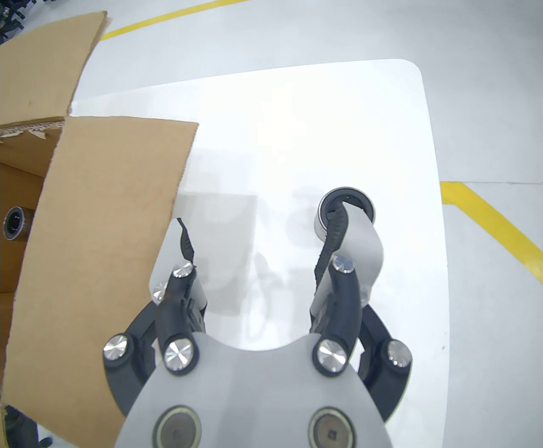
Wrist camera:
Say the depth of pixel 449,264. 69.4 cm
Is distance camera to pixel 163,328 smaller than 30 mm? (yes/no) no
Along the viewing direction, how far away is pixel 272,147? 29.3 cm
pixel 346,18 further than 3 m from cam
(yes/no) no
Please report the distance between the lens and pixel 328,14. 116.1 cm
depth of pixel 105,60 152.4 cm
